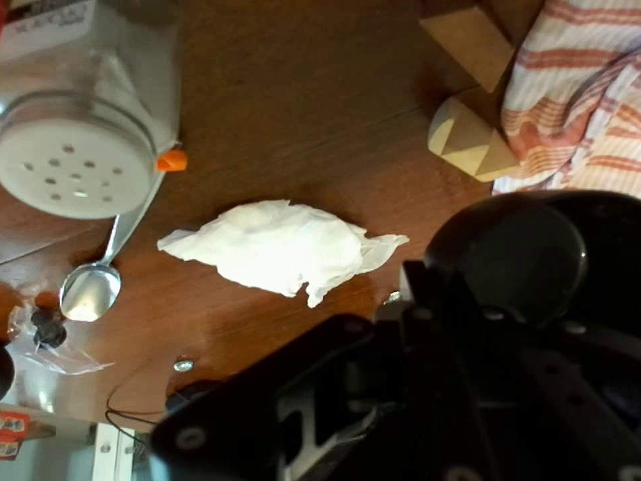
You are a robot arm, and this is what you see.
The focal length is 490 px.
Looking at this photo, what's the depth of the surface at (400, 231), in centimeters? 38.8 centimeters
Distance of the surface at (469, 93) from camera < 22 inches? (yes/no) yes
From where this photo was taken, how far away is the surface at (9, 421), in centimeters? 171.8 centimeters
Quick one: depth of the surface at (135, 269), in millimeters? 389 millimeters
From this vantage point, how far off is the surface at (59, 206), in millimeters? 151 millimeters
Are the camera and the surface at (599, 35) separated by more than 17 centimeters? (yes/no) yes
